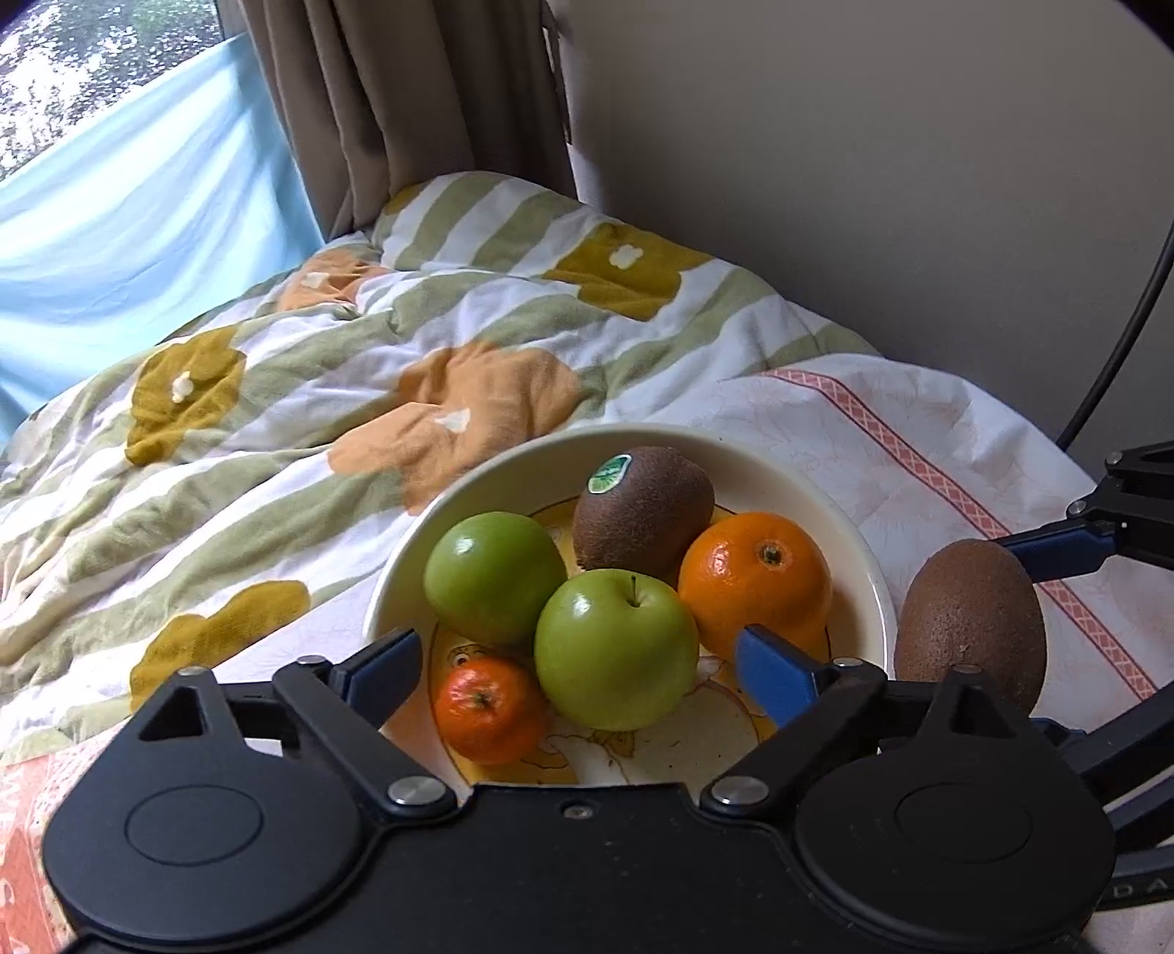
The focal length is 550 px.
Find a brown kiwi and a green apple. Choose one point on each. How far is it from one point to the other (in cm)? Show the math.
Brown kiwi: at (642, 508), depth ≈ 21.0 cm
Green apple: at (613, 637), depth ≈ 16.5 cm
Gap in the image plane ≈ 4.2 cm
Depth gap = 21.0 - 16.5 = 4.5 cm
Straight-line distance = √(gap in the image plane² + depth gap²) = √(4.2² + 4.5²) = 6.2 cm
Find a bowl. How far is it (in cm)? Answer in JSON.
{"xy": [540, 478], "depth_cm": 25.2}
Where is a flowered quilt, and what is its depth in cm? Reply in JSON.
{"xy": [246, 468], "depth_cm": 57.6}
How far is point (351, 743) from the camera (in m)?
0.071
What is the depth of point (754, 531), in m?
0.188
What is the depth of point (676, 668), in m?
0.171
